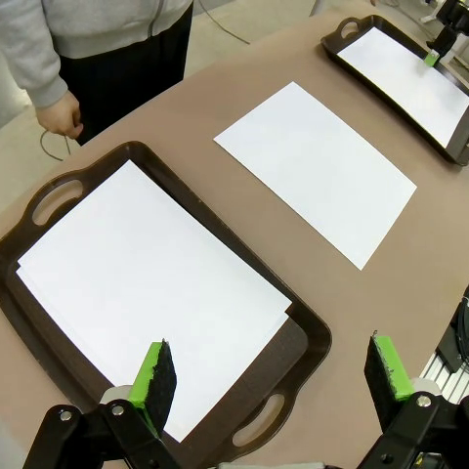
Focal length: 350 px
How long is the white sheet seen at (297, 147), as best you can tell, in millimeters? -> The longest side of the white sheet seen at (297, 147) is approximately 296 millimeters.
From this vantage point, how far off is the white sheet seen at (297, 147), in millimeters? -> From the look of it, the white sheet seen at (297, 147) is 553 millimeters from the camera.
